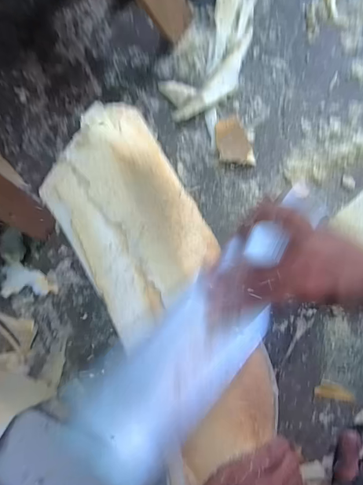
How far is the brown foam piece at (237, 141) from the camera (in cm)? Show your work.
Endpoints: (235, 116), (235, 164)
Physical span ≈ 7.9 cm
Apparent span = 164 - 116 = 48 px
Focal length ≈ 330 px
Depth = focal length * physical span / apparent span = 330 * 7.9 / 48 = 54.3 cm
